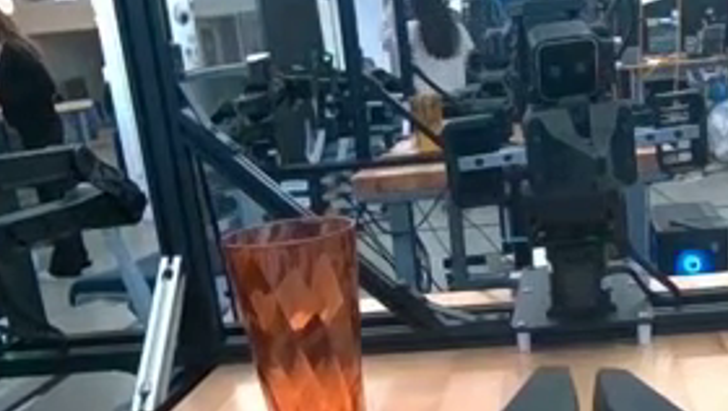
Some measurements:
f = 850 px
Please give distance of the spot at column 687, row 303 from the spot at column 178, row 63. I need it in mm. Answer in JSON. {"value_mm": 522}
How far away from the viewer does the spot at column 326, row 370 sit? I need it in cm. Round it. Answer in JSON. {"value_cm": 59}
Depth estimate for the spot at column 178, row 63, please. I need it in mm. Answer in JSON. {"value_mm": 809}
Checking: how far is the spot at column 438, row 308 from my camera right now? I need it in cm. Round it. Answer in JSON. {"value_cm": 83}
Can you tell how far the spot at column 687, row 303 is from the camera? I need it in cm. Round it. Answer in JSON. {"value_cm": 76}
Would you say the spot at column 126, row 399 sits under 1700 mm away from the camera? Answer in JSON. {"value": true}
